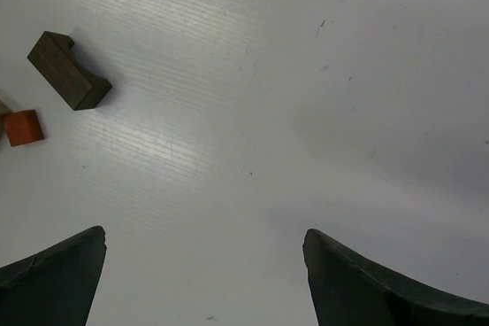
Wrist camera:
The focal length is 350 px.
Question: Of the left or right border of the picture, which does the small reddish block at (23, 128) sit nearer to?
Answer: Left.

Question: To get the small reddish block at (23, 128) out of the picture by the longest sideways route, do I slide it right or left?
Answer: Right.

